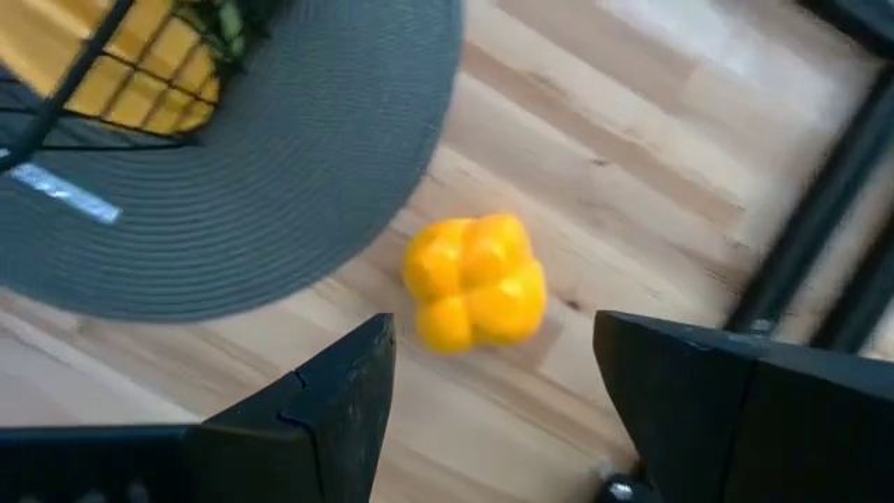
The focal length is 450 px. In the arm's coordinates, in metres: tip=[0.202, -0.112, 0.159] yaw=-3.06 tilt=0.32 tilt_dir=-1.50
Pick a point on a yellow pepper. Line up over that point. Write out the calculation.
Yellow pepper: pixel (472, 271)
Spot straight below the gripper: (477, 283)
Offset right in the picture ≈ -0.002 m
Offset up in the picture ≈ 0.006 m
Picture right, in the arm's axes = (cos(yaw), sin(yaw)) = (cos(-3.06), sin(-3.06)) = (-0.997, -0.082)
Picture up, in the arm's axes = (-sin(yaw), cos(yaw)) = (0.082, -0.997)
Move = offset right × picture right + offset up × picture up = -0.002 × (-0.997, -0.082) + 0.006 × (0.082, -0.997) = (0.002, -0.006) m
Goal = tip + move = (0.202, -0.112) + (0.002, -0.006) = (0.204, -0.118) m
Distance to move = √(0.002² + (-0.006)²) = 0.006 m
Lined up to begin with (within 0.02 m)? 0.006 < 0.02, so yes
